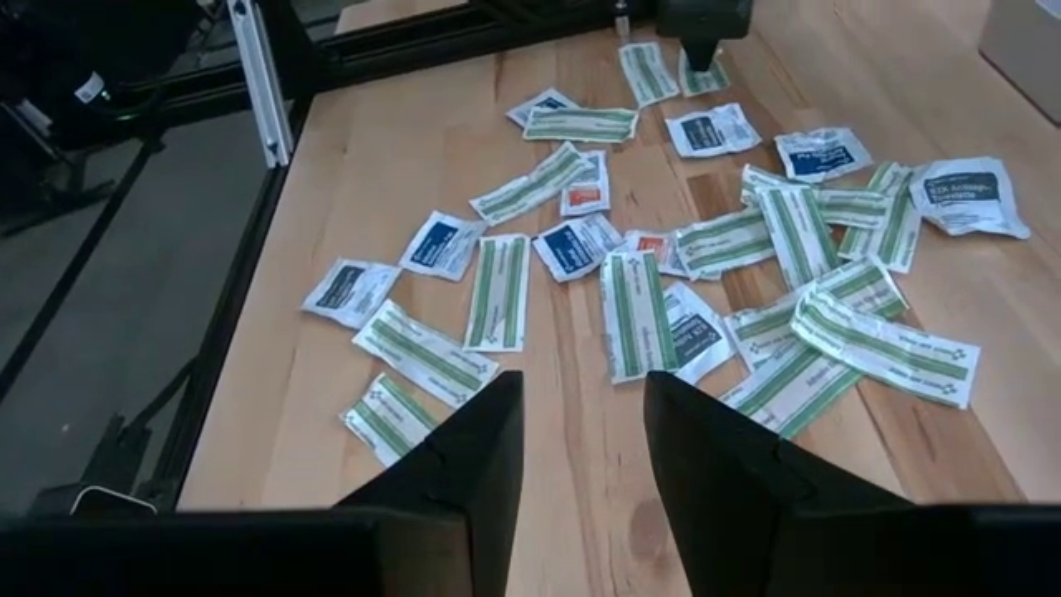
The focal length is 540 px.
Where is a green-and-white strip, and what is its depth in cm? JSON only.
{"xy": [919, 362], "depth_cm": 25.6}
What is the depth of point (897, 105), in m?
0.363
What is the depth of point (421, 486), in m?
0.062
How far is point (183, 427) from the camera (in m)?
0.315
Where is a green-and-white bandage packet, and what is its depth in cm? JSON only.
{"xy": [448, 370], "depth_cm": 30.6}
